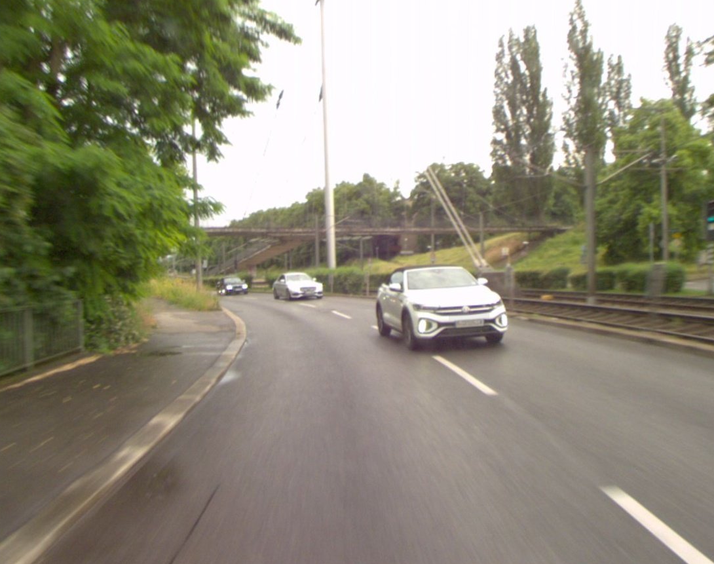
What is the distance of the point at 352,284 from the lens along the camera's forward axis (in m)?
33.5

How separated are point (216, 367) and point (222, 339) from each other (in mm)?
4447

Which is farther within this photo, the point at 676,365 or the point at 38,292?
the point at 38,292

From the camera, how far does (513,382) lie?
26.6 ft

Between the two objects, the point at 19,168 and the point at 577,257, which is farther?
the point at 577,257

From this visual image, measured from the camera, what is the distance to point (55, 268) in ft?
35.9

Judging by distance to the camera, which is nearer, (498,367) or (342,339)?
(498,367)

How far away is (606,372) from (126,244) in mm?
8395

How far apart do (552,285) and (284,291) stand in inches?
573

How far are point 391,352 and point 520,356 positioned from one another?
2.58 metres

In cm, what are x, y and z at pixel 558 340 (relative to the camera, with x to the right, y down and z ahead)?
(392, 114, 1163)

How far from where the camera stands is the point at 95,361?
11.2 meters

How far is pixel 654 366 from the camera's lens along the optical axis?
27.9ft

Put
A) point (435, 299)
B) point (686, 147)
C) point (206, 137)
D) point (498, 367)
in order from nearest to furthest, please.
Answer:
point (498, 367), point (435, 299), point (206, 137), point (686, 147)

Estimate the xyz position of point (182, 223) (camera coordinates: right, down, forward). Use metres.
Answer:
(-3.73, -1.23, 12.70)

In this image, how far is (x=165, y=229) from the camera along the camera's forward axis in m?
12.8

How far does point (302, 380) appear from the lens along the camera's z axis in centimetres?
914

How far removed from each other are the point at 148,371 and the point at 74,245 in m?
2.51

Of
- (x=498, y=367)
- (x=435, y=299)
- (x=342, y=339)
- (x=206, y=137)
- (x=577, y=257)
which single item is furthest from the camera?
(x=577, y=257)

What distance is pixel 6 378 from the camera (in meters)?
8.52

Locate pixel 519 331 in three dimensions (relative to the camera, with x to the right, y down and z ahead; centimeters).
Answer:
(367, 113, 1346)

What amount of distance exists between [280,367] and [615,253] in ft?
170

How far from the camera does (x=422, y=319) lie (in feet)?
37.6
